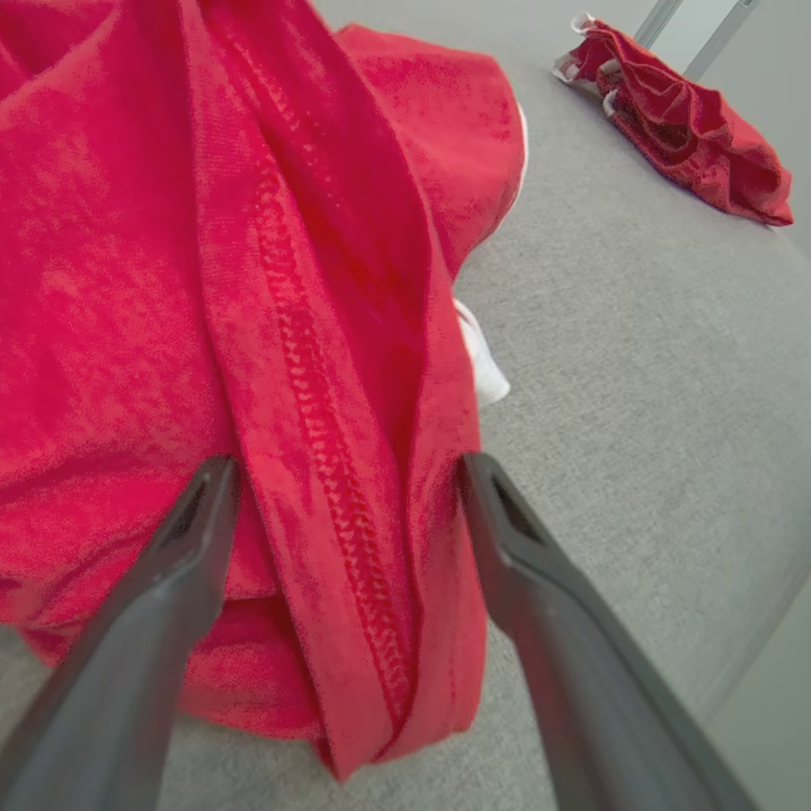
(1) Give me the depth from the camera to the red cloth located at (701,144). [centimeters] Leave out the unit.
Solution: 34.8
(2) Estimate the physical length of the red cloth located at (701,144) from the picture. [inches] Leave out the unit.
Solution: 8.2
